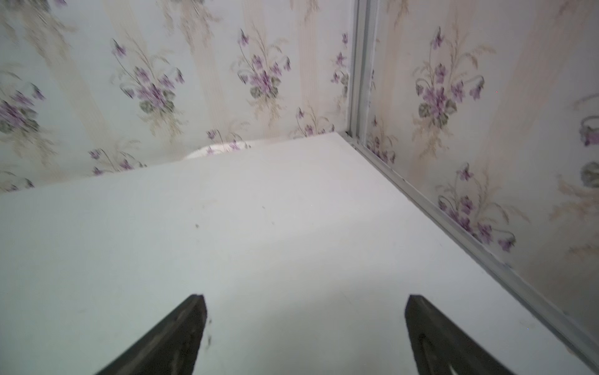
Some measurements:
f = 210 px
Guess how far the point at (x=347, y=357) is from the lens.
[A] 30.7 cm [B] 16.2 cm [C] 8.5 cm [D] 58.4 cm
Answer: [B]
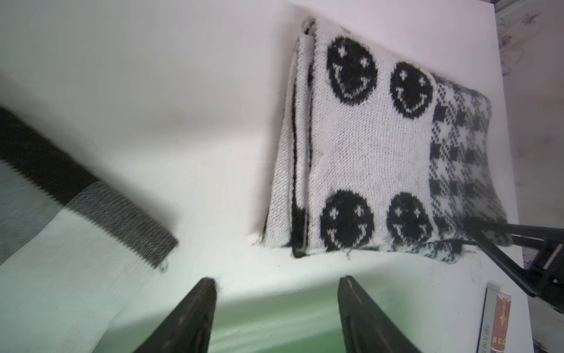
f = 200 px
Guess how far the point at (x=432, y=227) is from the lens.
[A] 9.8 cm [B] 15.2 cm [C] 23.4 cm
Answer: [C]
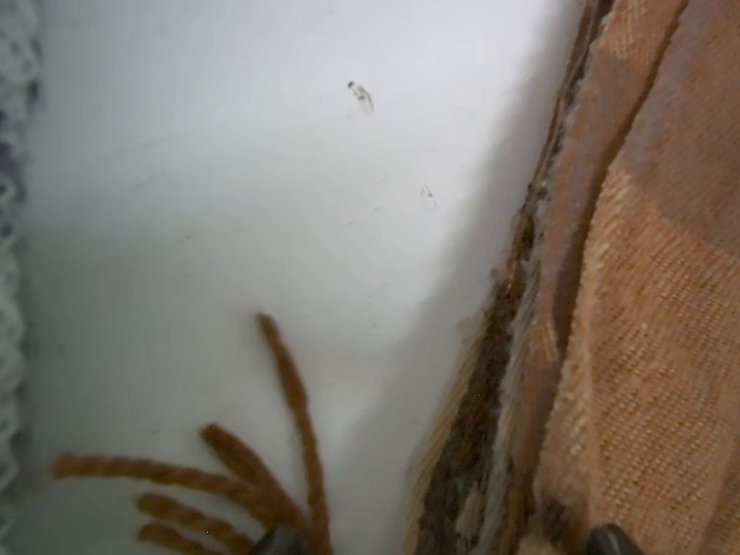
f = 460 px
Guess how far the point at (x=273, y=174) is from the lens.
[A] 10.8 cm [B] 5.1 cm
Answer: [A]
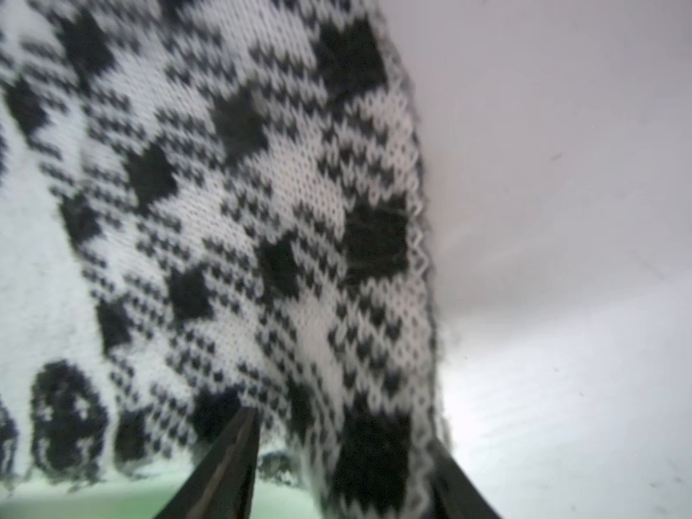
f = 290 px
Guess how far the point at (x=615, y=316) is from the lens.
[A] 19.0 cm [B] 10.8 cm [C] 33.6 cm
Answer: [B]
